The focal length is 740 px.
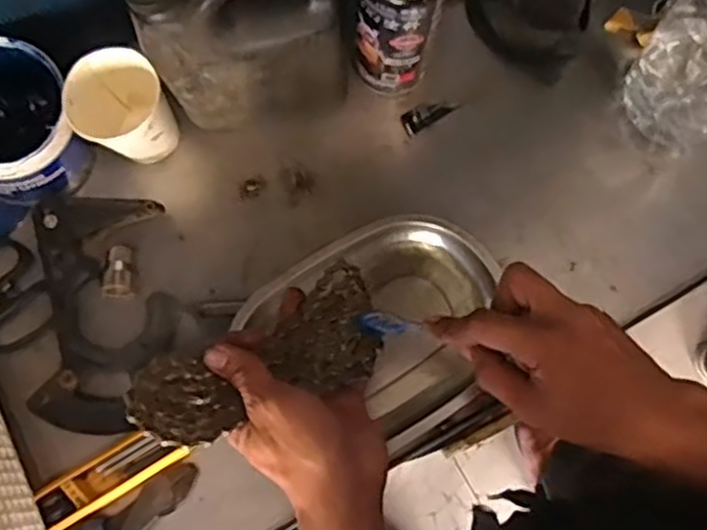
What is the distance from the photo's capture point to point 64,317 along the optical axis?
58.2 cm

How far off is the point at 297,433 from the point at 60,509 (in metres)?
0.233

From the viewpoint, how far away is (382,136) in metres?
0.627

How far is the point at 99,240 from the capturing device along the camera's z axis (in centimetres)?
60.2

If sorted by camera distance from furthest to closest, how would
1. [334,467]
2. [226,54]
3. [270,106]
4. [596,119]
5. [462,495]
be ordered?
[462,495] > [596,119] > [270,106] > [226,54] > [334,467]

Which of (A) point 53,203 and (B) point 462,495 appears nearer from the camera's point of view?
(A) point 53,203

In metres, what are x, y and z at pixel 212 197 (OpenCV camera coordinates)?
(-0.119, -0.057, 0.626)

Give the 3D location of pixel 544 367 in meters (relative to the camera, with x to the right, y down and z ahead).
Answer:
(0.112, 0.060, 0.433)

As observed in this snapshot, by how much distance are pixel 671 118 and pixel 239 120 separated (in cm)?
34.8

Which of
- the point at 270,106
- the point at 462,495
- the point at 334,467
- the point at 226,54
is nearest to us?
the point at 334,467

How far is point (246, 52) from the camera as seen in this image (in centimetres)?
48.2

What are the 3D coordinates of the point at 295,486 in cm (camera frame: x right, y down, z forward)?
(-3.3, 12.8, 43.2)

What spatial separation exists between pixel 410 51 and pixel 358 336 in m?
0.219

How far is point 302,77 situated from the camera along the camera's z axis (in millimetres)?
529

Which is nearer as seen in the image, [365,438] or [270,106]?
[365,438]

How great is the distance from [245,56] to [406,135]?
0.186 m

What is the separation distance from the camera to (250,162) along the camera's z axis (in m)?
0.624

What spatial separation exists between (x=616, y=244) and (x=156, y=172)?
0.389 metres

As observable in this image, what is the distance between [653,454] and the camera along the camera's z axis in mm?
426

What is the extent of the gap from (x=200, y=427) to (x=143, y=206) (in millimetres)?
218

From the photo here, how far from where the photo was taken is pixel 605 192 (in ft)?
1.989

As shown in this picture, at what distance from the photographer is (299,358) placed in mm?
500

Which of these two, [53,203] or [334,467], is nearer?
[334,467]
